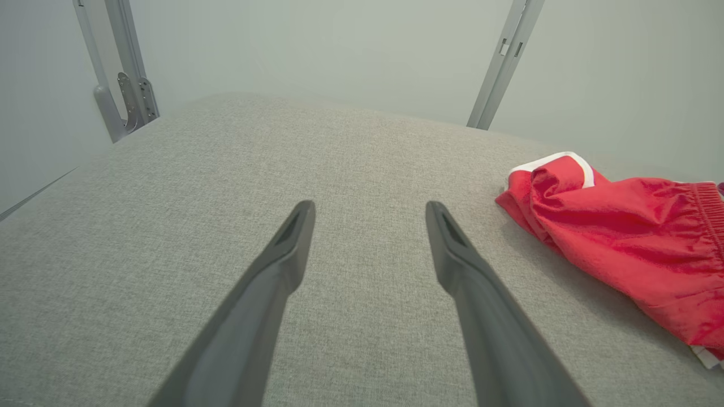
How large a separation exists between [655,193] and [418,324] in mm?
248

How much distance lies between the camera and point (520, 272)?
231mm

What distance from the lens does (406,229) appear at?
0.816 ft

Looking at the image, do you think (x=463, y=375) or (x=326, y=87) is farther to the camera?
(x=326, y=87)

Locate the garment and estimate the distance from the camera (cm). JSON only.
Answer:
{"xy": [622, 237], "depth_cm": 22.7}

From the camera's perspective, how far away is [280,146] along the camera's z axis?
322mm

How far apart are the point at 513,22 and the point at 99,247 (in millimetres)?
766

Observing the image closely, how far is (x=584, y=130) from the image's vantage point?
2.312 ft

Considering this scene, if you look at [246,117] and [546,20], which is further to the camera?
[546,20]

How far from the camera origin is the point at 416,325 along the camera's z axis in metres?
0.188

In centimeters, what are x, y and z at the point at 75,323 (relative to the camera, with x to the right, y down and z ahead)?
(-17.3, 7.7, 15.6)

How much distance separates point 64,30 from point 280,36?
1.431 ft

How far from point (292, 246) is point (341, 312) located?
119 mm

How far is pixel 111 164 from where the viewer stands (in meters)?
0.258

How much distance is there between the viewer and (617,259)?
0.692 ft

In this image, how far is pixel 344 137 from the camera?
0.361 metres

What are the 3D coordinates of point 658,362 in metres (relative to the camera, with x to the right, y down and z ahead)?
(0.223, 0.126, 0.191)
